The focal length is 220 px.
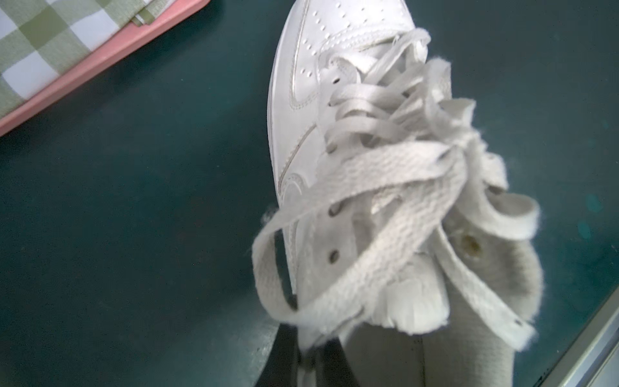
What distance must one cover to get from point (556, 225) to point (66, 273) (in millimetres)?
383

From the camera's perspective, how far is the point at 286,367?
60 millimetres

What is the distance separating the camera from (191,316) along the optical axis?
0.468ft

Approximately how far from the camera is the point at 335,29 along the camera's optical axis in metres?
0.129

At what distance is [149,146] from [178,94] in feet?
0.136

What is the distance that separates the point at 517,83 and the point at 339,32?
0.667 ft

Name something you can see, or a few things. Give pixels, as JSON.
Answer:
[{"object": "laces", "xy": [385, 174]}]

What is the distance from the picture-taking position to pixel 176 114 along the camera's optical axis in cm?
15.6

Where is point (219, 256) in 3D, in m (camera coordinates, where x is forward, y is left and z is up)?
(0.150, 0.061, -0.044)

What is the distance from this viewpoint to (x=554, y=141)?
0.207 metres

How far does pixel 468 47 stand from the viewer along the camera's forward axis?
0.673 ft

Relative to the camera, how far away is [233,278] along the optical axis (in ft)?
0.490

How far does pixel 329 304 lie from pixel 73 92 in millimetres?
210

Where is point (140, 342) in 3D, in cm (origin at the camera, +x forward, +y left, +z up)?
(13.7, 10.6, -9.1)

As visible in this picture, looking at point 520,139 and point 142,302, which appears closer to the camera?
point 142,302

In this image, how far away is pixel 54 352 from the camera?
129 millimetres

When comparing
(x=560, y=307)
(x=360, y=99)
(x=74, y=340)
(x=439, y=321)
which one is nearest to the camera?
(x=439, y=321)

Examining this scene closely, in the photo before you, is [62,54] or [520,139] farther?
[520,139]
